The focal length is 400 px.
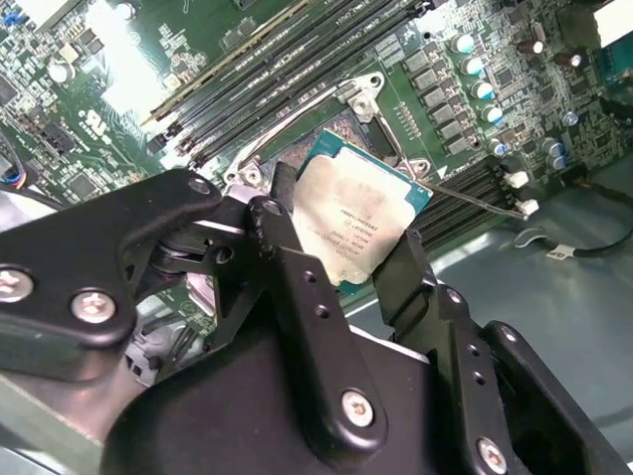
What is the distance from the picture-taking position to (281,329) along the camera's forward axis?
0.077 m

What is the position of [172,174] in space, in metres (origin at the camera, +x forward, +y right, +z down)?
(0.102, -0.037, -0.016)

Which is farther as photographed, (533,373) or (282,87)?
(282,87)

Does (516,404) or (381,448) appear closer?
(381,448)

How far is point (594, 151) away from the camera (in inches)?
9.13

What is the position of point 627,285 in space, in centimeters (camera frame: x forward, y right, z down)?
(18.2, 14.4, 2.2)

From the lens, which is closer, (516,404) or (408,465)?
(408,465)

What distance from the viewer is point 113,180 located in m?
0.226

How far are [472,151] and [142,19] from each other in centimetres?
18.6

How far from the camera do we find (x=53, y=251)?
6.5 cm

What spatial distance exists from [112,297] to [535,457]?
9.7 cm

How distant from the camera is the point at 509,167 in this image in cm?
21.3

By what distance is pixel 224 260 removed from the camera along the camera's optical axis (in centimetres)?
10.7

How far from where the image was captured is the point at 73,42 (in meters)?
0.190

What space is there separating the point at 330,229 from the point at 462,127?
123mm

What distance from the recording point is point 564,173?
0.781 feet

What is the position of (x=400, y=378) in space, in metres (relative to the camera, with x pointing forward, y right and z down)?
(0.083, 0.018, 0.030)

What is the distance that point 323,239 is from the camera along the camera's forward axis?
0.144 m

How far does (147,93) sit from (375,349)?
0.600 ft

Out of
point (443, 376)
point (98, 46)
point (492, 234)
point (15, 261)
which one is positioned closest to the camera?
point (15, 261)

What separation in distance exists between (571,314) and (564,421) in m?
0.119

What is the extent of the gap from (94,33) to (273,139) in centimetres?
9.9

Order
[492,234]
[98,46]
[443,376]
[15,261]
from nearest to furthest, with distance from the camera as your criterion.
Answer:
1. [15,261]
2. [443,376]
3. [98,46]
4. [492,234]
